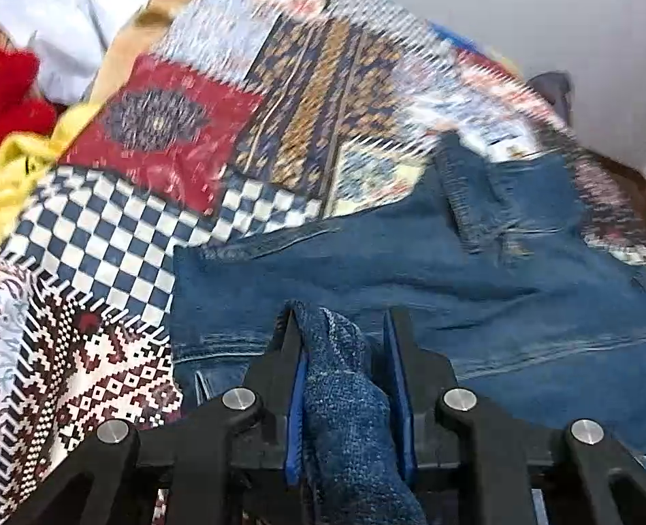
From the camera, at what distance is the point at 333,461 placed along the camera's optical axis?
0.081 m

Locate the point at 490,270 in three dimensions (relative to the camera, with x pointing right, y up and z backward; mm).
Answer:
(139, -9, -329)

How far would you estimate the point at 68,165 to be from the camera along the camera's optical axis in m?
0.297

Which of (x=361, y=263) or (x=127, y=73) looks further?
(x=127, y=73)

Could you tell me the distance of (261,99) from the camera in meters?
0.445

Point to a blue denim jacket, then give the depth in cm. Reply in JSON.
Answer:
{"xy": [417, 266], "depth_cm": 32.2}

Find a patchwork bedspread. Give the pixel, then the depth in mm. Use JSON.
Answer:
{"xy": [227, 102], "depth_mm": 434}

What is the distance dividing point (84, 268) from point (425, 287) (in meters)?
0.261

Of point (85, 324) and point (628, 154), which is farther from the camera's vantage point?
point (628, 154)

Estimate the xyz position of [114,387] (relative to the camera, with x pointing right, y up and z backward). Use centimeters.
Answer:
(-14.8, -9.2, -26.2)

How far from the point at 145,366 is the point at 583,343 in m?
0.354

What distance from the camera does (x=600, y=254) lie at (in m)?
0.396

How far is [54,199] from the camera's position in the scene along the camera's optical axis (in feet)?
0.874

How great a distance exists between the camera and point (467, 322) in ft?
0.967

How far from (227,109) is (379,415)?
405 mm

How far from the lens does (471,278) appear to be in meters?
0.323

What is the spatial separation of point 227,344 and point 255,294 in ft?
0.154

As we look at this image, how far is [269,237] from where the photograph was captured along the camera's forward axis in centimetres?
34.5

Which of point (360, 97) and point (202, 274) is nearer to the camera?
point (202, 274)
